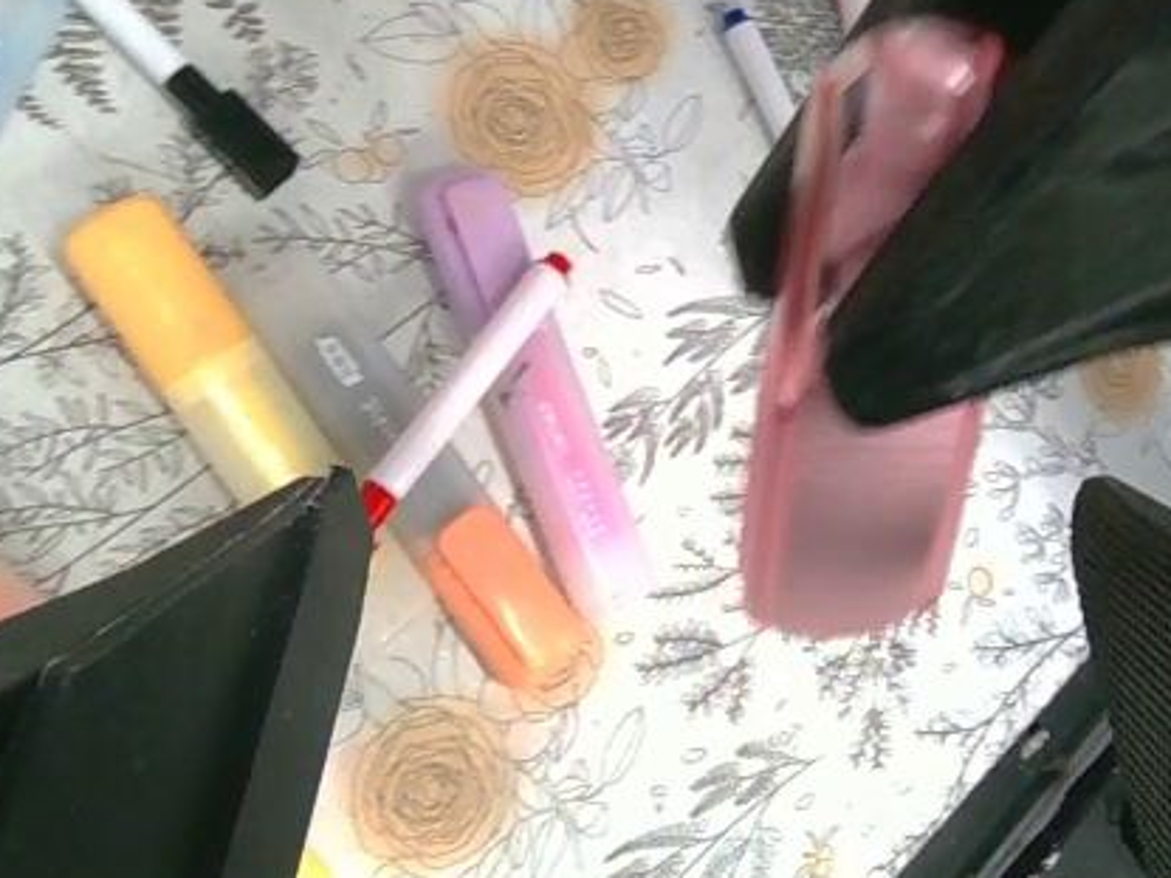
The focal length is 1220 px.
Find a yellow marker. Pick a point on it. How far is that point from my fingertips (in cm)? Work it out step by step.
Where the fingertips would meet: at (713, 490), depth ≈ 14.9 cm
Yellow marker: at (131, 255), depth ≈ 26.1 cm
Forward = object depth − fingertip depth = 26.1 − 14.9 = 11.2 cm
Right of the fingertips ≈ -12.8 cm
Down from the fingertips ≈ -3.6 cm
Distance = √(forward² + right² + down²) = √(11.2² + (-12.8)² + (-3.6)²) = 17.4 cm
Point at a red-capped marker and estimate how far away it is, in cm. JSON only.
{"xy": [529, 303], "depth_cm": 29.3}
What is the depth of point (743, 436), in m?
0.344
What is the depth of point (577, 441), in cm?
30.5
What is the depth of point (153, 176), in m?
0.283
